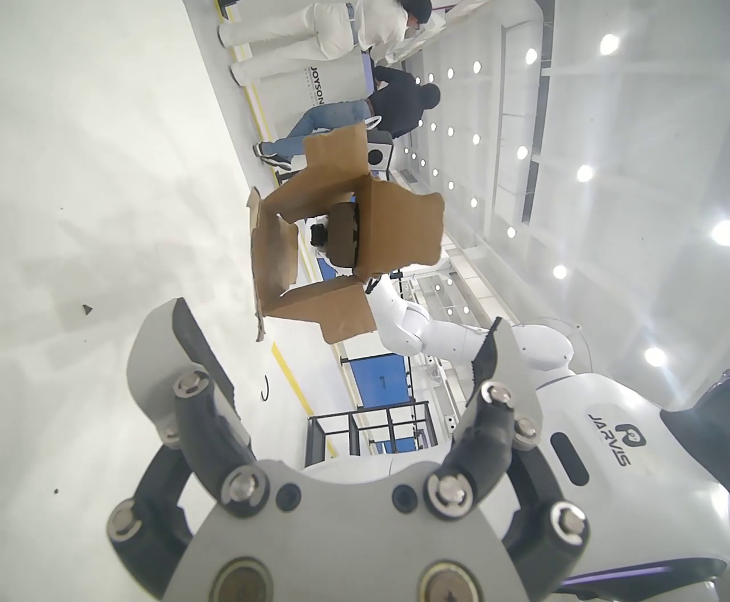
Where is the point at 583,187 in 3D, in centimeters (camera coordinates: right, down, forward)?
(278.2, -140.5, 307.4)

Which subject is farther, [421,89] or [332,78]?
[332,78]

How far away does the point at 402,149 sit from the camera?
6.454 meters

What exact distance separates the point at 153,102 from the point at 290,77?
2770 mm

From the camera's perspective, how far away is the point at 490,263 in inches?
195.44

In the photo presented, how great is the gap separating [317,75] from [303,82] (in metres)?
0.144

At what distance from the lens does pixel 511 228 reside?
437.3 cm

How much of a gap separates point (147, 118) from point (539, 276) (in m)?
4.885

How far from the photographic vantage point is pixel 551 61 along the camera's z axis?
116.34 inches

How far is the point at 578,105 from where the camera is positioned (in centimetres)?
282.4

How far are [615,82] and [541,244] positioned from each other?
6.548ft

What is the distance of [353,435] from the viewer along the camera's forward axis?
7.862ft

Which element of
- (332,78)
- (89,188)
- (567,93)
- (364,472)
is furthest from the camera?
(567,93)

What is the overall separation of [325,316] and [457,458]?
0.128 meters

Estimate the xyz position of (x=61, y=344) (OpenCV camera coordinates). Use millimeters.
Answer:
(-202, 27, 179)

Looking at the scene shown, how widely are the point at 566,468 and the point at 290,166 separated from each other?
2.852 metres

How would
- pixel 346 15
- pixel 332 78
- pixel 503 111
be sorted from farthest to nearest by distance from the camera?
pixel 503 111
pixel 332 78
pixel 346 15

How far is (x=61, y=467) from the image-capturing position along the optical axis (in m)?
0.161

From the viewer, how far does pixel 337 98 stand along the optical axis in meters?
2.477

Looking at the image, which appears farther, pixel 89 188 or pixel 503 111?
pixel 503 111

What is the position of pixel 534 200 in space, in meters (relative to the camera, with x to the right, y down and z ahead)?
(2.681, -1.518, 3.823)

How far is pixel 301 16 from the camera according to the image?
1936mm

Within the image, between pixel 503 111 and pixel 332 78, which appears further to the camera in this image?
pixel 503 111
